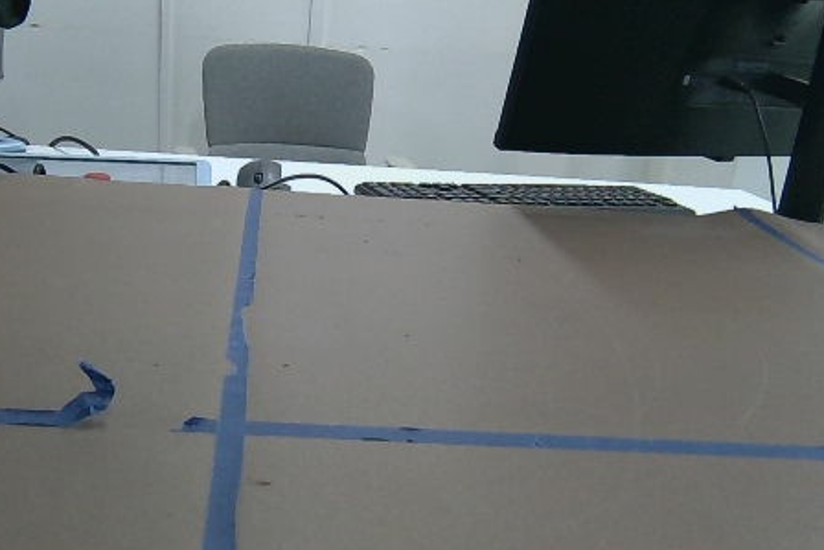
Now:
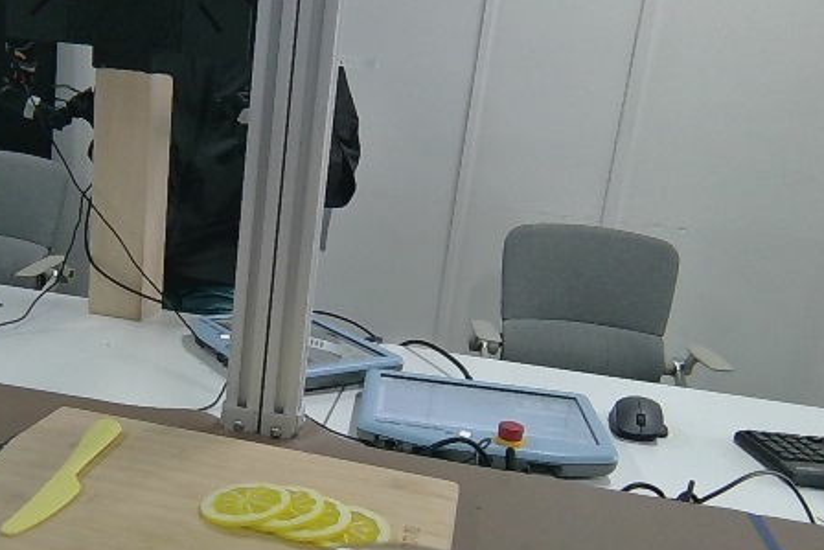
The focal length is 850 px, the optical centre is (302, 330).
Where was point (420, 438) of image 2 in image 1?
out of view
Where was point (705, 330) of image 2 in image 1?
[411, 147]
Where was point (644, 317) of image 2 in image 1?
[346, 133]
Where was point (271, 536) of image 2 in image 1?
out of view
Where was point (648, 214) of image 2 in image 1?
[352, 36]
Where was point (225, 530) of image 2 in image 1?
out of view
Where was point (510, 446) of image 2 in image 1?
hidden
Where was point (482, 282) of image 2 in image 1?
[200, 117]
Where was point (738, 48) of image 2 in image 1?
out of view
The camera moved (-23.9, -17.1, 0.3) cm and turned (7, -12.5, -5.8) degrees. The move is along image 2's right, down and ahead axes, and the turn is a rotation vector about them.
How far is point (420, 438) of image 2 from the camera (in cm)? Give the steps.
Same point in image 1: out of view, so can't triangulate
Depth ≈ 96.4 cm
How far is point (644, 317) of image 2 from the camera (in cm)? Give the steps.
Same point in image 1: (346, 133)
Lens distortion: small
Corrected for the turn = (346, 133) rotated by (-7, 12.5, 5.8) degrees = (549, 250)
Disparity in x = 549 - 644 = -95 px
Pixels from centre = 549 - 302 = 247 px
Depth = (focal length × move right - pixels from centre × move ahead) / disparity = (850 × (-23.9) - 247 × 0.3) / (-95) = (-20315 - 74.1) / (-95) = -20389.1 / (-95) = 214.6 cm
